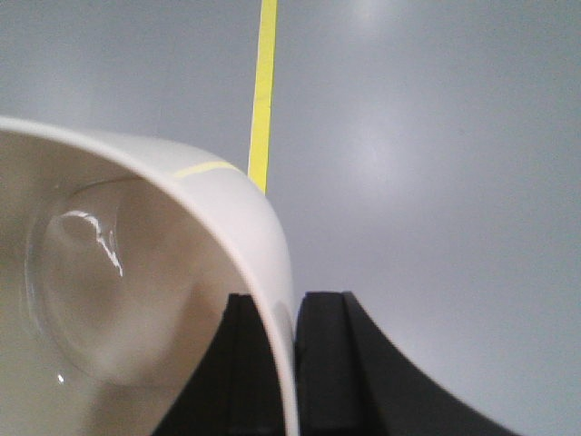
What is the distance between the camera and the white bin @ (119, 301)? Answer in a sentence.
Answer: The camera is separated from the white bin @ (119, 301) by 0.189 m.
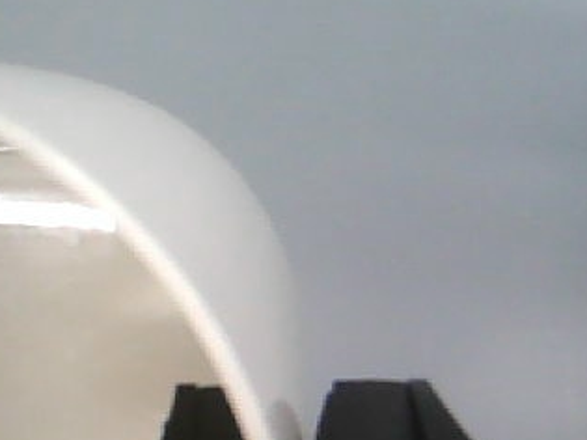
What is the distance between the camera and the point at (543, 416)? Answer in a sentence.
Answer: The camera is separated from the point at (543, 416) by 1.149 m.
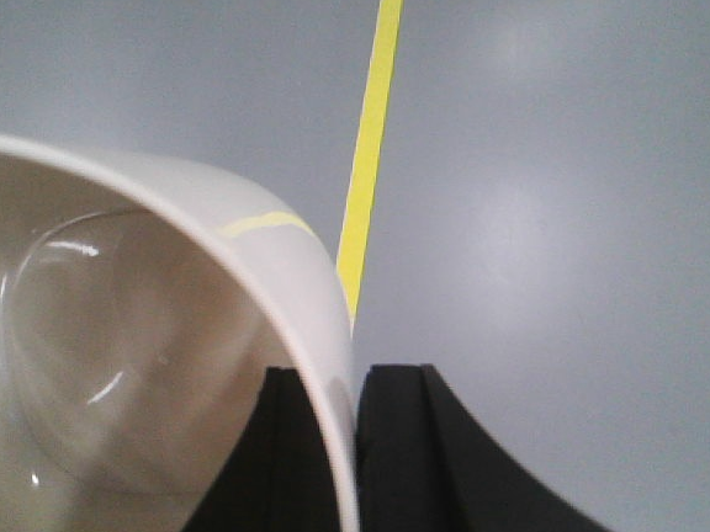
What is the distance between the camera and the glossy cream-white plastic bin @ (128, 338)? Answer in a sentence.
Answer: The camera is separated from the glossy cream-white plastic bin @ (128, 338) by 0.185 m.
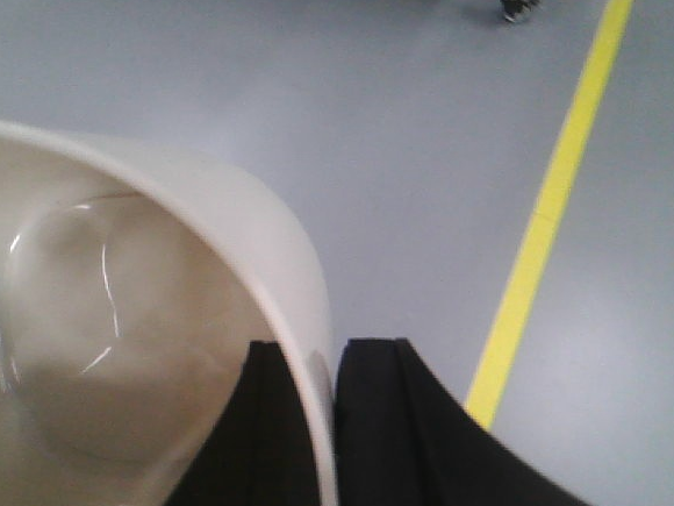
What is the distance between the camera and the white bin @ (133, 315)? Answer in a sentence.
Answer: The camera is separated from the white bin @ (133, 315) by 0.189 m.
